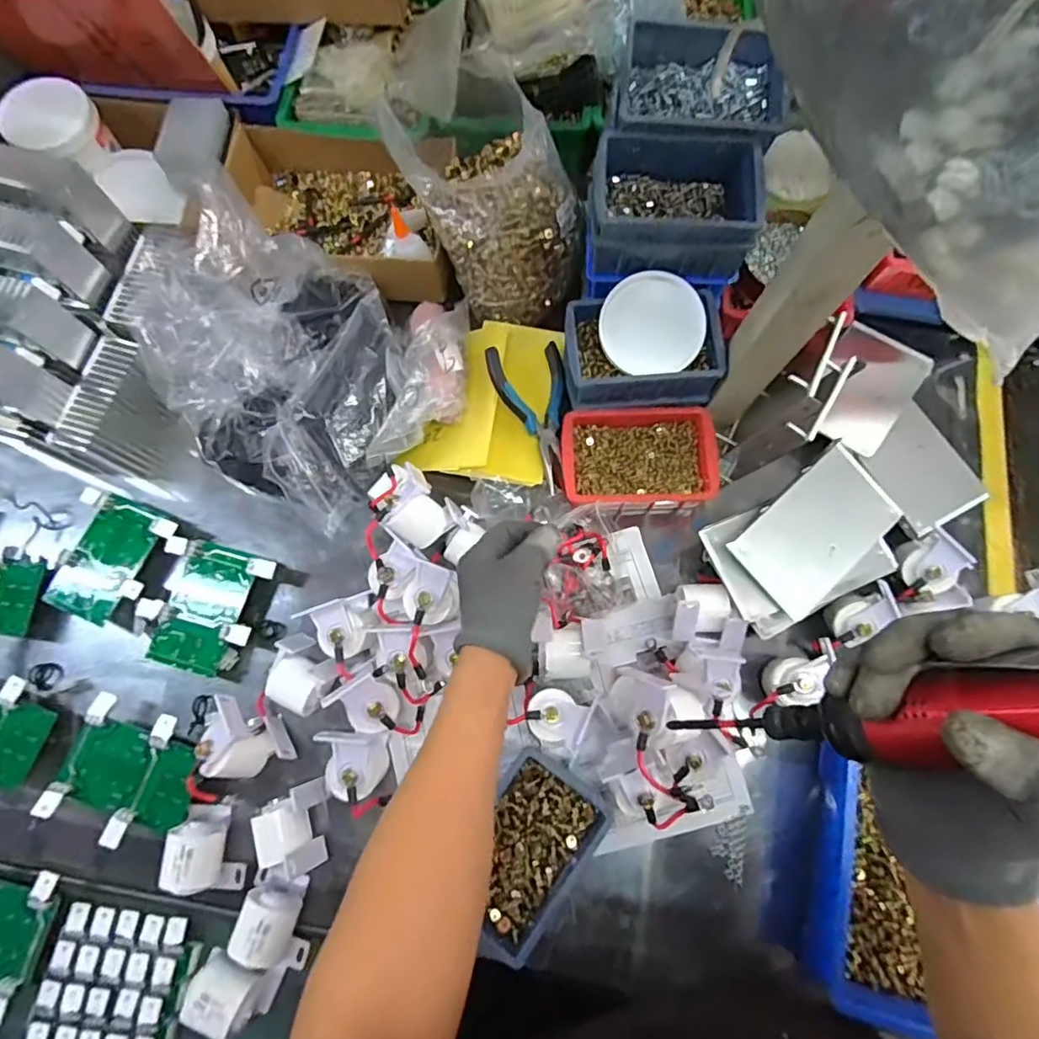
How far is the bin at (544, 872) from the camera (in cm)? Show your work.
Opposite edges: (582, 788), (480, 955)
Physical size ≈ 16.8 cm
Apparent size = √((582 - 480)² + (955 - 788)²) = 196 px
Focal length ≈ 570 px
Distance from the camera = focal length × physical size / apparent size = 570 × 16.8 / 196 = 48.9 cm
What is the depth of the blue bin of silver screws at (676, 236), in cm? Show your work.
Opposite edges: (587, 206), (764, 206)
Physical size ≈ 16.4 cm
Apparent size = 764 - 587 = 177 px
Distance from the camera = focal length × physical size / apparent size = 570 × 16.4 / 177 = 52.8 cm
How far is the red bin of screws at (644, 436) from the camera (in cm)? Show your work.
Opposite edges: (560, 458), (718, 453)
Physical size ≈ 16.1 cm
Apparent size = √((718 - 560)² + (458 - 453)²) = 158 px
Distance from the camera = focal length × physical size / apparent size = 570 × 16.1 / 158 = 58.1 cm
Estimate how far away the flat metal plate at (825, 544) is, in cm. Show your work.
Opposite edges: (762, 588), (876, 483)
Physical size ≈ 14.1 cm
Apparent size = √((876 - 762)² + (588 - 483)²) = 155 px
Distance from the camera = focal length × physical size / apparent size = 570 × 14.1 / 155 = 51.9 cm
